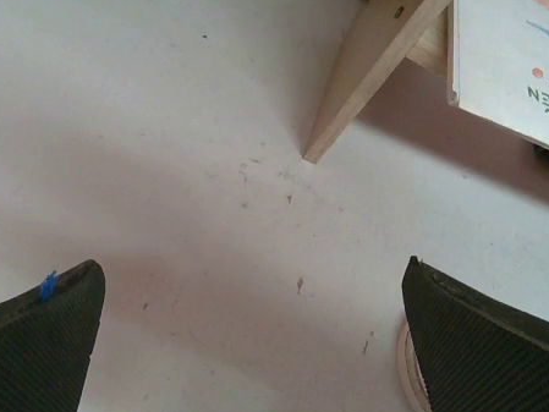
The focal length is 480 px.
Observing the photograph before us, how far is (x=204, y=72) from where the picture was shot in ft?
1.179

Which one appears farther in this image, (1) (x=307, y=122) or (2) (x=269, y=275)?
(1) (x=307, y=122)

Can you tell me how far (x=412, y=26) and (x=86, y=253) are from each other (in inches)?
8.40

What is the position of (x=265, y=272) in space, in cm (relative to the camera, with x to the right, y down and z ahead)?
(-0.5, 4.1, 30.0)

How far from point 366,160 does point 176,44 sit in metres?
0.170

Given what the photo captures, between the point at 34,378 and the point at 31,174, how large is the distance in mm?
201

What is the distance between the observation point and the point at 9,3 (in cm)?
32.3

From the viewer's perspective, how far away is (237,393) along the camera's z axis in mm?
259

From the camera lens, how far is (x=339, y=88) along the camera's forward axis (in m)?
0.346

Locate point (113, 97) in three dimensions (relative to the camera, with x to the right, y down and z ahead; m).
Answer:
(-0.108, -0.073, 0.318)

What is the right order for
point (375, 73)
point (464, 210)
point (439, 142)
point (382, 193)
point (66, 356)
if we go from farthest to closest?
point (439, 142) → point (464, 210) → point (382, 193) → point (375, 73) → point (66, 356)

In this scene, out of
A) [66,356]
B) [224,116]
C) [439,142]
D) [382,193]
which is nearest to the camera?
[66,356]

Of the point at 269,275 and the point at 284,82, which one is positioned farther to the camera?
the point at 284,82

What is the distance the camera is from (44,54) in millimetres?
314

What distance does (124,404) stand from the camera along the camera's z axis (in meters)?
0.235

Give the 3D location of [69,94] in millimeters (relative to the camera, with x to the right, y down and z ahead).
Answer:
(-133, -72, 307)

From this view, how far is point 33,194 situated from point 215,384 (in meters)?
0.147

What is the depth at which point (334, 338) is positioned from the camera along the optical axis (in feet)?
0.972

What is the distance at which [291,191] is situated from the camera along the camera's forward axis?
1.107ft

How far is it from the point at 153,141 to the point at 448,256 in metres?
0.230

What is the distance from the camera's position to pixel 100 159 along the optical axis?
0.294 metres

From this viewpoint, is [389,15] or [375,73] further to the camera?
[389,15]

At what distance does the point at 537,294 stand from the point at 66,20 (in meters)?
0.409
